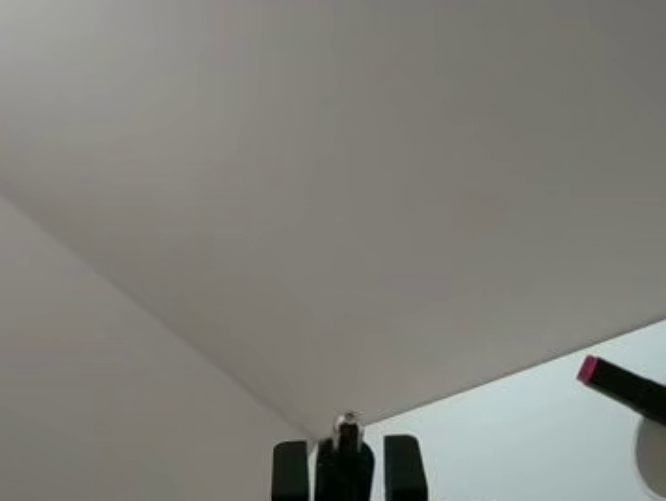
camera depth of the point at (218, 382): 39.1 inches
camera-to-point at (339, 27) distance: 21.2 inches
the point at (192, 490) depth from viewpoint: 36.3 inches
the point at (12, 481) camera distance: 31.6 inches
the point at (192, 490) distance from the point at (12, 481): 8.6 inches
